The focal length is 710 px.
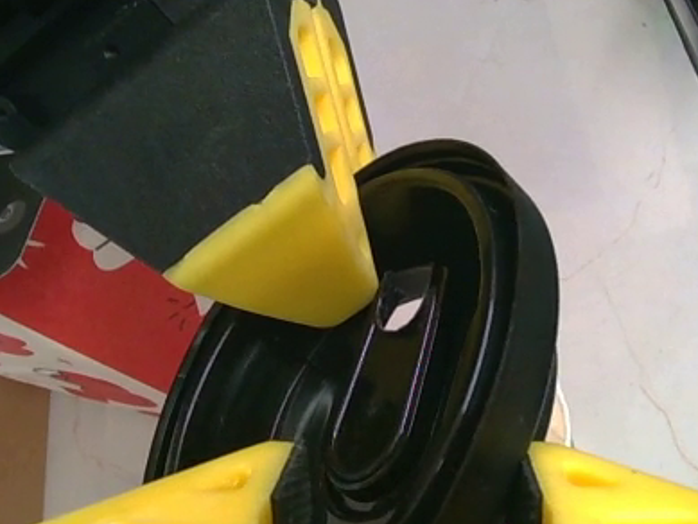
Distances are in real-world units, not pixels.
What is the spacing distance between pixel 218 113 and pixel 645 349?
0.321 meters

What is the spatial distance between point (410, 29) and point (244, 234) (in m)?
0.477

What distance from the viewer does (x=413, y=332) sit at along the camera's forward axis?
12.5 centimetres

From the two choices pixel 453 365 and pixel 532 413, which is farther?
pixel 453 365

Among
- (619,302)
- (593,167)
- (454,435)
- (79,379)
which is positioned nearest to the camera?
(454,435)

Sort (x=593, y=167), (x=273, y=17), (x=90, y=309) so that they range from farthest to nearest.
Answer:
(x=593, y=167) > (x=90, y=309) > (x=273, y=17)

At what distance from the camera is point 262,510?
0.075 m

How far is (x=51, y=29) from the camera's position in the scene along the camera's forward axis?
4.88 inches

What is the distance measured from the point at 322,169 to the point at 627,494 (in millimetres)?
69

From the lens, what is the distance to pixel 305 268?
0.130 meters

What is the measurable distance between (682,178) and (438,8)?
0.251 metres

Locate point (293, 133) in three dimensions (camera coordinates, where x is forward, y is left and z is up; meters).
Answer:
(0.117, 0.009, 0.021)

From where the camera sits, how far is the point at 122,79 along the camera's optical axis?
12.3cm

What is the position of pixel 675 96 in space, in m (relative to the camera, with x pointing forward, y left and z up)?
(0.430, -0.208, 0.105)

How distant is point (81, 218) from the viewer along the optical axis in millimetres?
130

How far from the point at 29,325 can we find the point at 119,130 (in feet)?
0.584

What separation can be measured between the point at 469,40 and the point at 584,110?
0.117 meters

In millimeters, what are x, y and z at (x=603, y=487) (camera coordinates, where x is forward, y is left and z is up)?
(77, -28, -24)

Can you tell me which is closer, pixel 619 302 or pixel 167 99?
pixel 167 99

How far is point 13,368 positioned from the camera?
0.340 metres

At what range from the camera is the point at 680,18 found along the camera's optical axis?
45.2 centimetres

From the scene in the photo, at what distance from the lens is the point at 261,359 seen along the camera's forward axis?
0.146m

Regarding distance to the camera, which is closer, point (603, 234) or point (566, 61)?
point (603, 234)
